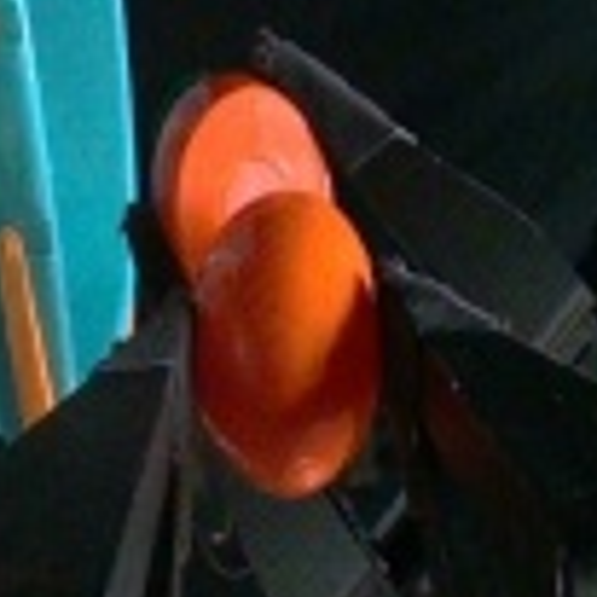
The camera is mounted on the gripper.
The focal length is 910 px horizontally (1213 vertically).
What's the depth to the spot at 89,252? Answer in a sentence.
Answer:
Seen from the camera, the spot at 89,252 lies at a depth of 46.7 cm.
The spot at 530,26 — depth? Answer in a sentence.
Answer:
The distance from the camera to the spot at 530,26 is 80.5 cm.
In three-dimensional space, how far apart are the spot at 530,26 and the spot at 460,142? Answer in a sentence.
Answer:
Measured point to point, the spot at 530,26 and the spot at 460,142 are 9.9 cm apart.
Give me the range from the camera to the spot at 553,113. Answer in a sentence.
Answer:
The spot at 553,113 appears at a camera distance of 81.2 cm.
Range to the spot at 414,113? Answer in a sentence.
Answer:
In this image, the depth of the spot at 414,113 is roughly 81.2 cm.
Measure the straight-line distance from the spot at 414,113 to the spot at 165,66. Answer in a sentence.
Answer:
The distance of the spot at 414,113 from the spot at 165,66 is about 22.5 cm.
